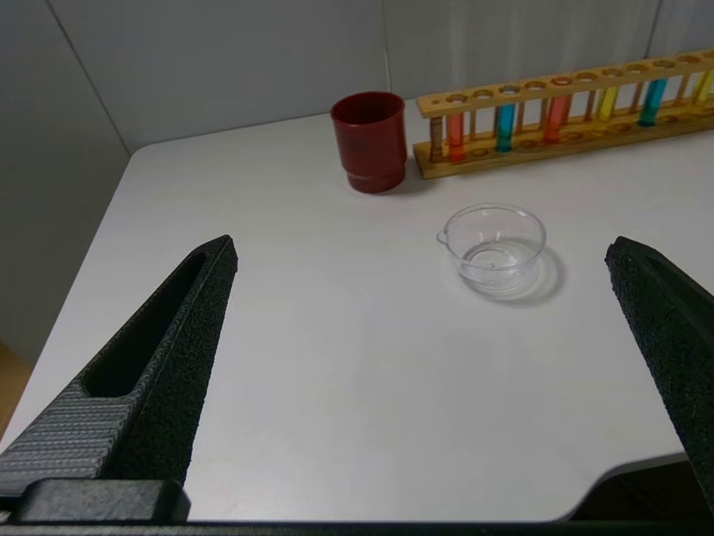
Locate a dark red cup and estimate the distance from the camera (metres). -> (370, 140), 0.506 m
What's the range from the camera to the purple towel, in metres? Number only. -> Not found
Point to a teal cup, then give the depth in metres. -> Not in the image
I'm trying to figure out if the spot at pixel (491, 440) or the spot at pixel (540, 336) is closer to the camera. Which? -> spot at pixel (491, 440)
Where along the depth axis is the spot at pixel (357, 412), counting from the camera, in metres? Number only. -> 0.357
